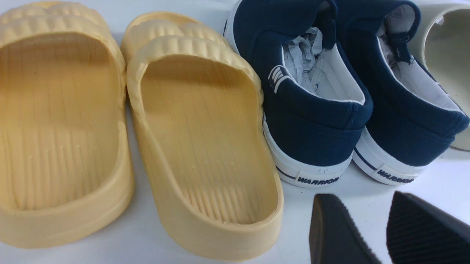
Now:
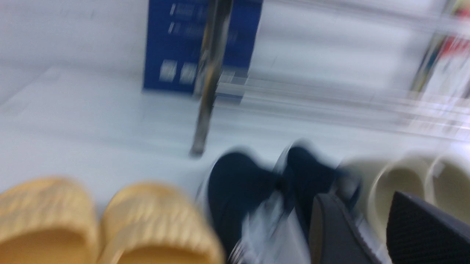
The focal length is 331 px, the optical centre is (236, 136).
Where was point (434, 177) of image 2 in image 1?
out of view
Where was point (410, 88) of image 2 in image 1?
out of view
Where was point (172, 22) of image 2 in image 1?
out of view
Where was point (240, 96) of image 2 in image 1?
out of view
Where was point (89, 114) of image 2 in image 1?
out of view
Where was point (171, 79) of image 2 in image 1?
out of view
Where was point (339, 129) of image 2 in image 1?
out of view
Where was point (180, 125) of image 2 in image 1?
out of view
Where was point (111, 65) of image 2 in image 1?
out of view
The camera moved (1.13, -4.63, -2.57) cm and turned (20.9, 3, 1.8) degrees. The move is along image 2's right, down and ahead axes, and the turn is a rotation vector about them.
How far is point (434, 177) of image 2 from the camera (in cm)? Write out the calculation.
Same point in image 1: out of view, so can't triangulate
Depth by eye ≈ 49.0 cm
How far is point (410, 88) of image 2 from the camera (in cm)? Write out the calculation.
Same point in image 1: out of view, so can't triangulate
Depth by eye ≈ 70.7 cm
